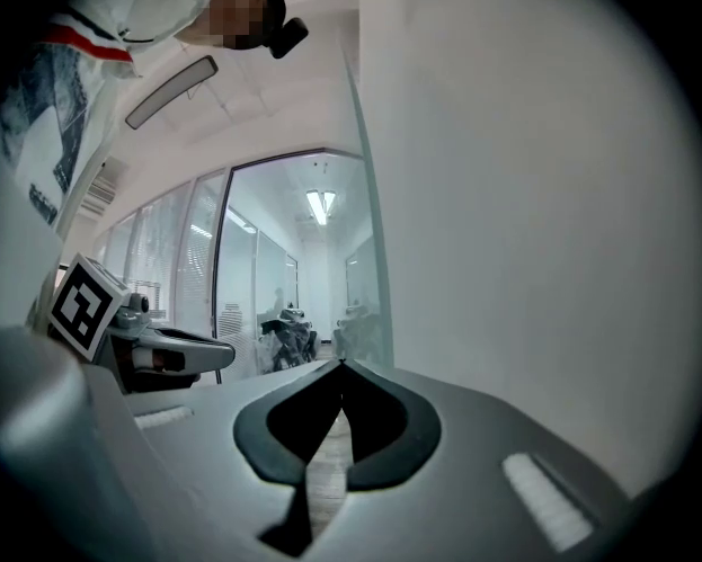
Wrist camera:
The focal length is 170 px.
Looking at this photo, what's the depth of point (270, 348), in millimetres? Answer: 1837
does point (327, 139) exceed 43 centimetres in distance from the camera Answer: yes
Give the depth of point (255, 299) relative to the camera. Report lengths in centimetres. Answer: 214.2
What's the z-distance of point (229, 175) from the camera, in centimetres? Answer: 103.4
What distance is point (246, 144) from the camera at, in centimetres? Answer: 103.2
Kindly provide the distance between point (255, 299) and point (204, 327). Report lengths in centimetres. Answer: 129.0
